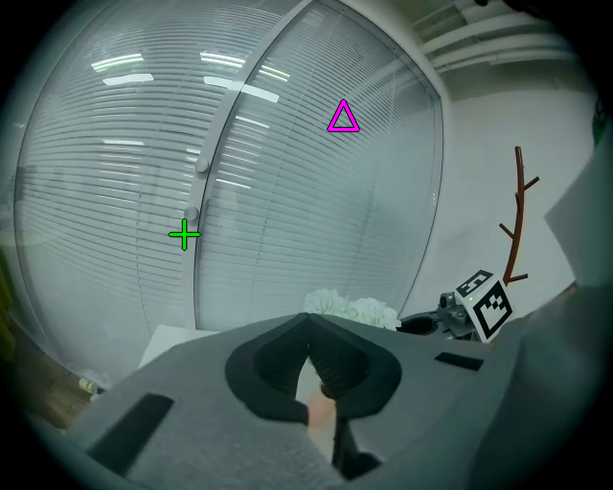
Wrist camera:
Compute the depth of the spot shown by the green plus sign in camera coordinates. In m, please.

0.276

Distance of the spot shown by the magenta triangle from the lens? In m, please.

0.376

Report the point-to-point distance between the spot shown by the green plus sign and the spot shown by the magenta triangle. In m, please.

0.577

